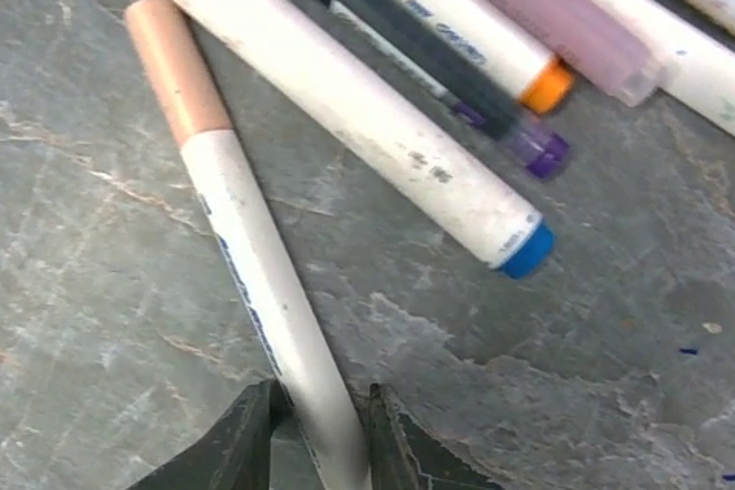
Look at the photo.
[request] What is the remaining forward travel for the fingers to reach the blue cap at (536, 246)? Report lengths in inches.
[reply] About 0.7 in along the axis.
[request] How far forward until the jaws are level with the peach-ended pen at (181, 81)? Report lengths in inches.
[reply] 1.9 in forward.
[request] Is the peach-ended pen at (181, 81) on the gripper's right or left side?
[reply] Left!
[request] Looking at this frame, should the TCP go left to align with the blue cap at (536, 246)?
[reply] No.
